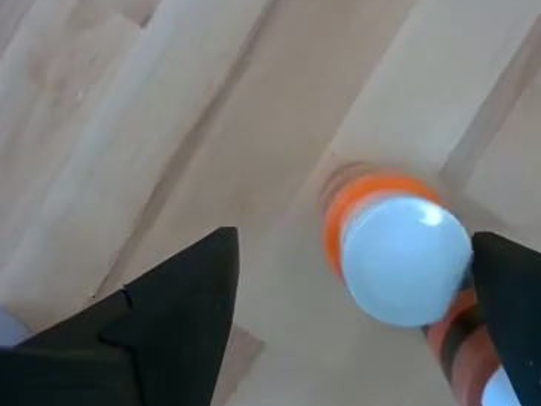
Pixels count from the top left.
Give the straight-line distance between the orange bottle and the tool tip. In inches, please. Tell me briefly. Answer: 0.6 inches away.
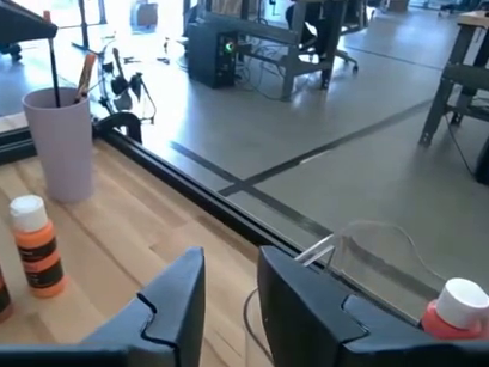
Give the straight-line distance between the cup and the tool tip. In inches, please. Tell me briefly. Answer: 15.9 inches away.
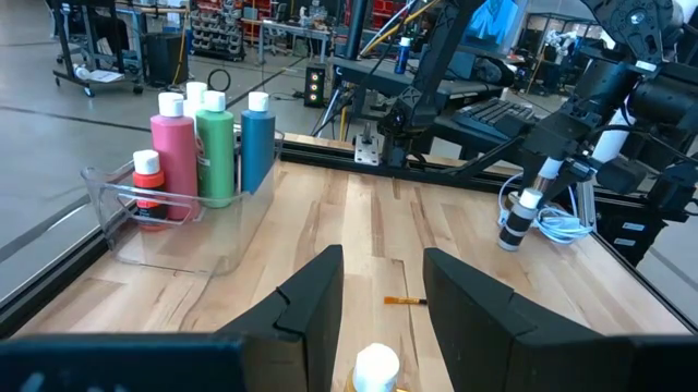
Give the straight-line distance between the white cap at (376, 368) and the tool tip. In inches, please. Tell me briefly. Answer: 5.3 inches away.
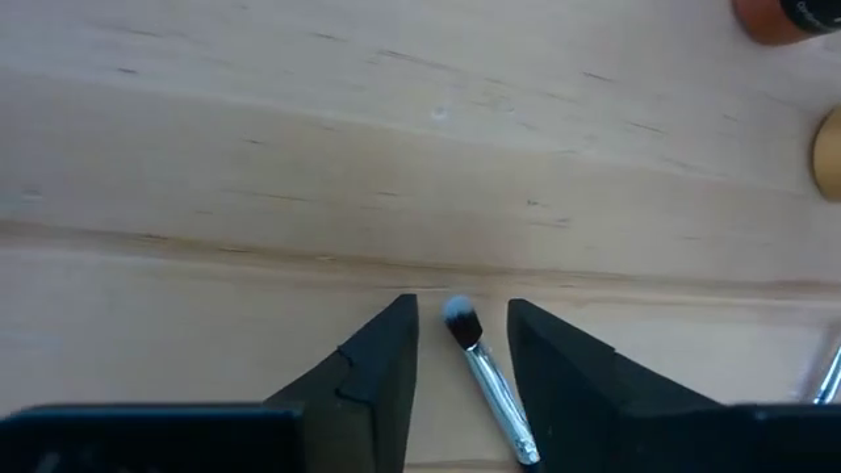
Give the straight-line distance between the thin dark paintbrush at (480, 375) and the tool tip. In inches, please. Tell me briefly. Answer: 0.6 inches away.
